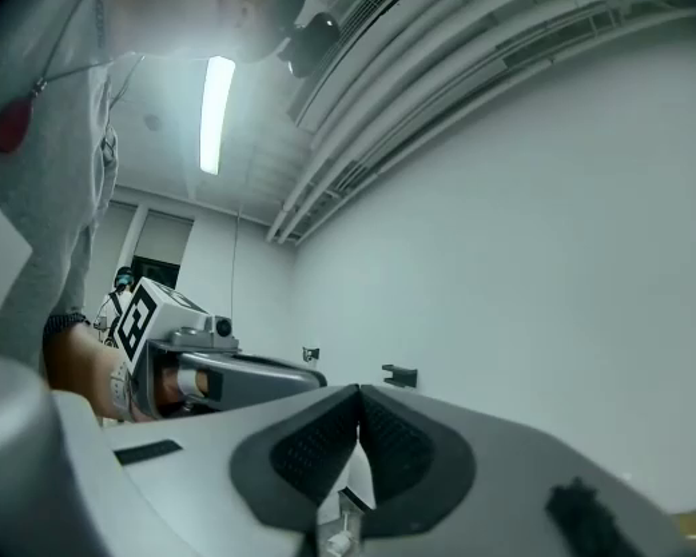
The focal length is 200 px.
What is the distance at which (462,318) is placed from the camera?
2.531 ft

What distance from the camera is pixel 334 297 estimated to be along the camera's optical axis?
5.699ft

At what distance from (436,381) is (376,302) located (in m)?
0.61

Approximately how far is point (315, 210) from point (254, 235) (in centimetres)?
97.9

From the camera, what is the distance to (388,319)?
1150 millimetres

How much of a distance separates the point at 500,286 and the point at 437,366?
443 millimetres

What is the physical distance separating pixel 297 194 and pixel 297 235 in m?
1.04

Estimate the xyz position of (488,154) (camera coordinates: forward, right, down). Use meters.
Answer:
(0.789, 0.692, -0.634)

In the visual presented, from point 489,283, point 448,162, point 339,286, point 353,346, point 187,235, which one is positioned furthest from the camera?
point 187,235

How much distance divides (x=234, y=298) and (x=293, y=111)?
7.056ft

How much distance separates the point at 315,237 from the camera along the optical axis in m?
2.42

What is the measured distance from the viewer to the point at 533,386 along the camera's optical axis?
0.47m

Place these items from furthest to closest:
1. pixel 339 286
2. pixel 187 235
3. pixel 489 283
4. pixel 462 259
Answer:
pixel 187 235 → pixel 339 286 → pixel 462 259 → pixel 489 283

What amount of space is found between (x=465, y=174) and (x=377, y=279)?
0.81 m

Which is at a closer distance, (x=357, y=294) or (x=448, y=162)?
(x=448, y=162)

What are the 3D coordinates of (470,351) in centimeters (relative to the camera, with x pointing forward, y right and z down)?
(70.3, 49.7, 29.8)

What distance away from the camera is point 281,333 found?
2573mm

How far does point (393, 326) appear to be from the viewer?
1099mm

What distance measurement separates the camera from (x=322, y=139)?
1.32m

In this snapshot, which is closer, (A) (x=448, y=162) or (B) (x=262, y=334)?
(A) (x=448, y=162)

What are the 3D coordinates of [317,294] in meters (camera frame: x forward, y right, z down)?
(2.046, -0.316, 0.164)

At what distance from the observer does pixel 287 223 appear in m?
2.39

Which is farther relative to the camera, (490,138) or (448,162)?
(448,162)
